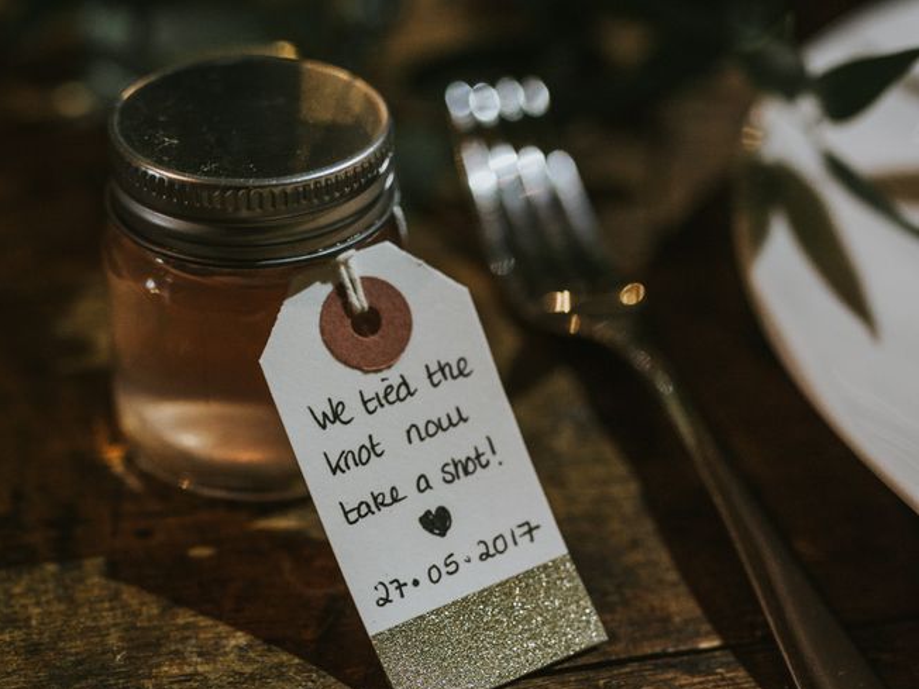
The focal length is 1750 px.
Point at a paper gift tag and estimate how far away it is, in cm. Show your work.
Location: (426, 481)
Edge pixels: (333, 269), (502, 679)
Apparent span = √((502 - 333)² + (679 - 269)²) = 443 px
True span ≈ 7.4 cm
Depth = focal length · true span / apparent span = 1750 · 7.4 / 443 = 29.2 cm
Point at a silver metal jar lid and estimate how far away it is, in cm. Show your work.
Location: (251, 159)
Edge pixels: (116, 162), (389, 157)
Apparent span = √((389 - 116)² + (162 - 157)²) = 273 px
True span ≈ 4.6 cm
Depth = focal length · true span / apparent span = 1750 · 4.6 / 273 = 29.5 cm
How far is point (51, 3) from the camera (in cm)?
45.6
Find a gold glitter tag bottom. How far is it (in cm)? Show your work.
Location: (489, 637)
Edge pixels: (388, 677), (585, 598)
Apparent span = √((585 - 388)² + (677 - 598)²) = 212 px
True span ≈ 3.6 cm
Depth = focal length · true span / apparent span = 1750 · 3.6 / 212 = 29.7 cm
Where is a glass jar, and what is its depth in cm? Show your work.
Location: (231, 250)
Edge pixels: (172, 482), (274, 59)
Apparent span = √((274 - 172)² + (482 - 59)²) = 435 px
True span ≈ 7.5 cm
Depth = focal length · true span / apparent span = 1750 · 7.5 / 435 = 30.2 cm
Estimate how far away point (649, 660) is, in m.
0.300
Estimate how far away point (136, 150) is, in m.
0.294
